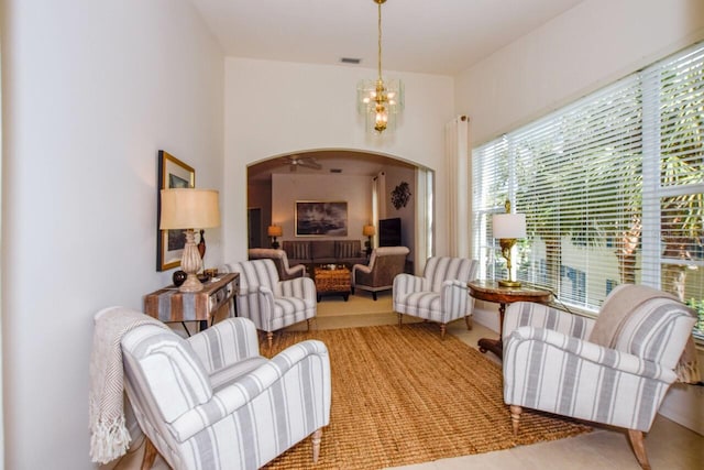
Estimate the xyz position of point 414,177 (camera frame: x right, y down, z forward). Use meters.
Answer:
(1.22, -1.12, 6.72)

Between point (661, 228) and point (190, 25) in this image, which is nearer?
point (661, 228)

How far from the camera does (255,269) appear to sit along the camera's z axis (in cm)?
411

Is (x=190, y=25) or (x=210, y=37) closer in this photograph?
(x=190, y=25)

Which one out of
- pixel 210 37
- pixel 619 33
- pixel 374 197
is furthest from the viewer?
pixel 374 197

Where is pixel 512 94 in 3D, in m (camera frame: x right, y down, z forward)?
(1.80, -1.59, 3.87)

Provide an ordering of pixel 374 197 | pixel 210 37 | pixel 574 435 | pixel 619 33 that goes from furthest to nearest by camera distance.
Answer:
pixel 374 197
pixel 210 37
pixel 619 33
pixel 574 435

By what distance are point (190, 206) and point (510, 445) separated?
2.42 metres

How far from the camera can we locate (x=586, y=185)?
2.97 m

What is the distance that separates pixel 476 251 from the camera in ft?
15.3

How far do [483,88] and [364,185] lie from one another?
5452 millimetres

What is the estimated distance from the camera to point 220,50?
4.00 m

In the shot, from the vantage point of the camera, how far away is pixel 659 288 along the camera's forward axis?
2.41m

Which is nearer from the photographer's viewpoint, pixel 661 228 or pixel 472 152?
pixel 661 228

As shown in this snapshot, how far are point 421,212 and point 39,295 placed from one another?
5.77 meters

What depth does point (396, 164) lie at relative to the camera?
739 cm

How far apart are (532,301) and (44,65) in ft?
11.2

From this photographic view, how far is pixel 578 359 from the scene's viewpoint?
1.88 metres

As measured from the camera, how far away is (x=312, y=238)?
30.5ft

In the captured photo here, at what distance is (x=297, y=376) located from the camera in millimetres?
1727

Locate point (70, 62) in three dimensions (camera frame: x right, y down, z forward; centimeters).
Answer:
(-126, -77, 154)

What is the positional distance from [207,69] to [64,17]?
219 cm

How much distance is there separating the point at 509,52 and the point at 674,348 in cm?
338
